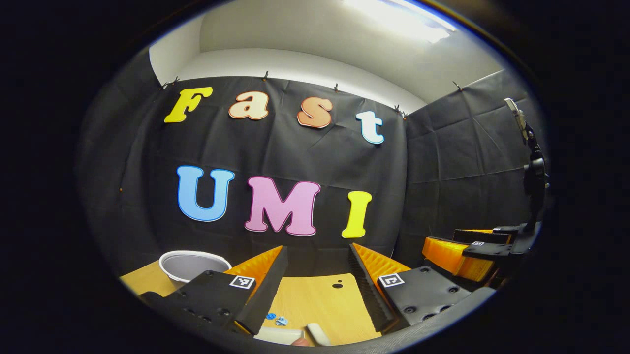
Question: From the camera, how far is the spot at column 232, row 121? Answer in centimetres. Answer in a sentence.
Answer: The scene depth at the spot at column 232, row 121 is 61.1 cm.

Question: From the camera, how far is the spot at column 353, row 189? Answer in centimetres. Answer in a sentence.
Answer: The distance from the camera to the spot at column 353, row 189 is 71.8 cm.

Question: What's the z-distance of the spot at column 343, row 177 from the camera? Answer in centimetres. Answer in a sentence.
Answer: Measured from the camera, the spot at column 343, row 177 is 71.2 cm away.

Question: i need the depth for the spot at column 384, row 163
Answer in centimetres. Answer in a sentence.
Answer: Relative to the camera, the spot at column 384, row 163 sits at a depth of 78.0 cm.

